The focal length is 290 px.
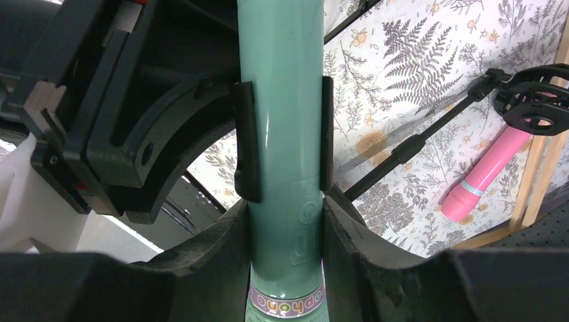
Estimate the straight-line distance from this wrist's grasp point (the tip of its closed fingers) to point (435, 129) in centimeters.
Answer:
32.1

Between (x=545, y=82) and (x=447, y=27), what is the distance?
0.13 meters

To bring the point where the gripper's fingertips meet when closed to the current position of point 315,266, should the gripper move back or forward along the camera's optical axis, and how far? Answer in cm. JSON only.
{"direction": "back", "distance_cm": 2.3}

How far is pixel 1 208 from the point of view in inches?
3.00

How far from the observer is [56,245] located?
10.3 centimetres

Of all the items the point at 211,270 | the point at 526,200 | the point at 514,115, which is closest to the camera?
the point at 211,270

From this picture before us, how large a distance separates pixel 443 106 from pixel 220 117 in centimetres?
36.9

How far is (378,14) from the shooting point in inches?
12.56

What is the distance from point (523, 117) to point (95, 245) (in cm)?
62.0

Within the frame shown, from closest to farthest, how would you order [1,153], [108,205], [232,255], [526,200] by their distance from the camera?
[232,255] < [108,205] < [1,153] < [526,200]

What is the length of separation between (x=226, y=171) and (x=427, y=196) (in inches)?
14.04

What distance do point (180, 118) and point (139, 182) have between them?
0.03m

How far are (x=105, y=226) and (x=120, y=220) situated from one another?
0.090ft

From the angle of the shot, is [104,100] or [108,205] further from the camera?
[108,205]

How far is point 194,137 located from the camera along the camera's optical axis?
141 millimetres

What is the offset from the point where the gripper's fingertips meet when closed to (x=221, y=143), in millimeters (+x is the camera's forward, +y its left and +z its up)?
(223, 84, 45)

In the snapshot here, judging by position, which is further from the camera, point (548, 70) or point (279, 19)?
point (548, 70)

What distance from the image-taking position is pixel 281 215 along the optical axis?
4.54 inches

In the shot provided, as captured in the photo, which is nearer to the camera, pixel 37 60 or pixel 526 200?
pixel 37 60

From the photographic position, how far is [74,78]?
8.5cm

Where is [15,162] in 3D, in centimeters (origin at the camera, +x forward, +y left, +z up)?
(8.0, 7.5, 0.1)

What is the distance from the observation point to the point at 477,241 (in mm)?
626

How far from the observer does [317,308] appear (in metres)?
0.13

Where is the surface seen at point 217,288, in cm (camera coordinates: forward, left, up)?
(7.2, 1.7, -3.1)

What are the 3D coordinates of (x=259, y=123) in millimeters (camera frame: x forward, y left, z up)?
(107, 10, 15)

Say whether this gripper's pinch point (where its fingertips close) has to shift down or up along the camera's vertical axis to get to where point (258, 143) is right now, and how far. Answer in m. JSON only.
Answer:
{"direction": "up", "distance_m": 0.026}

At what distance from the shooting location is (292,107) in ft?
0.34
